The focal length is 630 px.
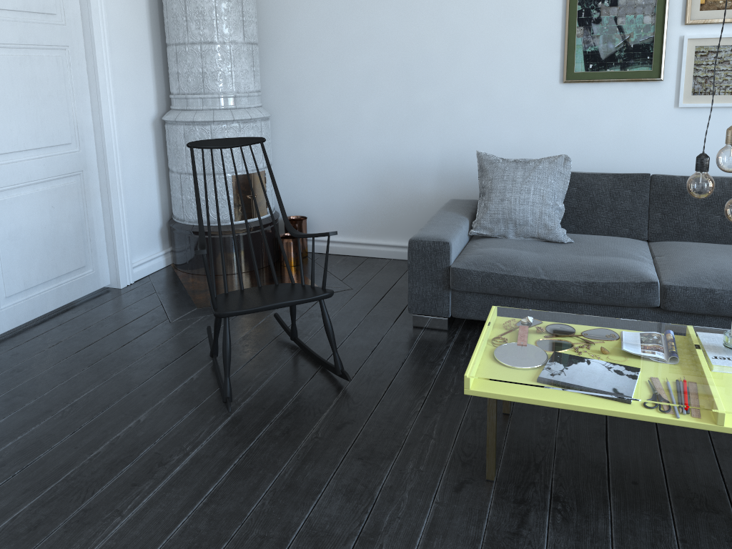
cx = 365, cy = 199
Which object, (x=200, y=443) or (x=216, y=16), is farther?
(x=216, y=16)

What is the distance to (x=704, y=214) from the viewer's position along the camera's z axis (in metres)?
3.36

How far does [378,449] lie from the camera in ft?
7.32

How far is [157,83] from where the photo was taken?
426 centimetres

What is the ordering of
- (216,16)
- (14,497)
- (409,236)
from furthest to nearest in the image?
(409,236) → (216,16) → (14,497)

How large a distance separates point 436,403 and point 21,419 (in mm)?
1644

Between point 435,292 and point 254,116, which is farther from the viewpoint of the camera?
point 254,116

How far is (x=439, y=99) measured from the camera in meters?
4.15

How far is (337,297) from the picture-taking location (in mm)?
3740

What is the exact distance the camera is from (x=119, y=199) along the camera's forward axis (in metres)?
3.92

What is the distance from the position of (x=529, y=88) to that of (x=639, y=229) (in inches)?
43.0

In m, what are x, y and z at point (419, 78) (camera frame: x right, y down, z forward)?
(0.36, -0.80, 4.17)

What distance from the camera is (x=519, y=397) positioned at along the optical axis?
188 cm

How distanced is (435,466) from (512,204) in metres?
1.65

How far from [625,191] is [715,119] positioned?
725 millimetres

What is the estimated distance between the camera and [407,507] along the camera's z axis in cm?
194

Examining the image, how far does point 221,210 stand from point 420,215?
4.42ft

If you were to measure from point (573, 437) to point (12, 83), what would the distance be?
312cm

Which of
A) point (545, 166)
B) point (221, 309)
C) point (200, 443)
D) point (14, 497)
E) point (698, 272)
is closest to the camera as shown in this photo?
point (14, 497)

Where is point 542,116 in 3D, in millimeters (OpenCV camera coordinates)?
(1113, -524, 3958)

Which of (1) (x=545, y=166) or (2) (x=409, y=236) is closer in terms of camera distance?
(1) (x=545, y=166)

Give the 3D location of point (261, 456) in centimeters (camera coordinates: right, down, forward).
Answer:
(-37, 90, 221)

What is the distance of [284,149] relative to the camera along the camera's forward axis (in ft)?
15.1
